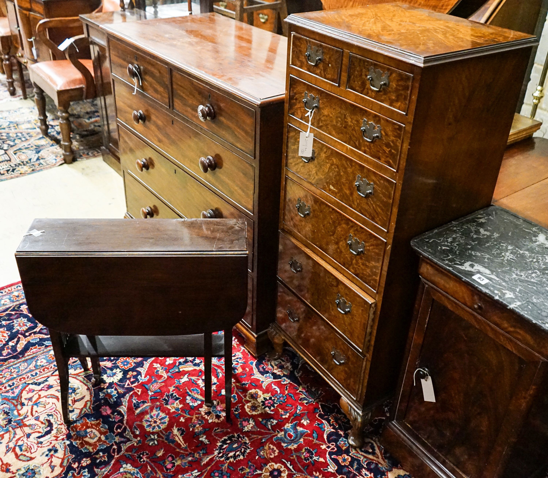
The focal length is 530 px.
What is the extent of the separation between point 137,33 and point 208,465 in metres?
1.82

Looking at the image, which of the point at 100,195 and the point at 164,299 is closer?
the point at 164,299

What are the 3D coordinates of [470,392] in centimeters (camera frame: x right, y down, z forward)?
(57, 44, 153)

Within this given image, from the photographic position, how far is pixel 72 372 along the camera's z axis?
221 centimetres

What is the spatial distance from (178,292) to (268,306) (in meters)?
0.60

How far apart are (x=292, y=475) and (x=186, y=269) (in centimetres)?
80

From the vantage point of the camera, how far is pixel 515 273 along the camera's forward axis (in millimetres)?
1416

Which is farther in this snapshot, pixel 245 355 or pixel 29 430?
pixel 245 355

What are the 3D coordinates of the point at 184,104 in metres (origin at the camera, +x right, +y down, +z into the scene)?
(-0.36, -0.54, 2.13)

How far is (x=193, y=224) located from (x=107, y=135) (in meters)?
2.26

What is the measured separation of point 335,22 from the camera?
1519 mm

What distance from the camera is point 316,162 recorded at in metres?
1.68

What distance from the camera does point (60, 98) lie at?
351cm

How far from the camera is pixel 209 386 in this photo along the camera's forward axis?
202 cm

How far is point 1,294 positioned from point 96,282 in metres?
1.22

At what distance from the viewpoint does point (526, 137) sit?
219 centimetres

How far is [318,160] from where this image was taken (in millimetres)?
1665

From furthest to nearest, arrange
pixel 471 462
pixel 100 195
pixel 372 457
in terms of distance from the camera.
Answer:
1. pixel 100 195
2. pixel 372 457
3. pixel 471 462

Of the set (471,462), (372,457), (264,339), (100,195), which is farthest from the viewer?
(100,195)

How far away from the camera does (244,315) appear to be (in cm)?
223

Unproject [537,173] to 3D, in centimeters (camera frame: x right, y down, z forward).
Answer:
(96, -24, 194)

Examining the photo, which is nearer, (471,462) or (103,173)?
(471,462)

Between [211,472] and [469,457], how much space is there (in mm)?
840
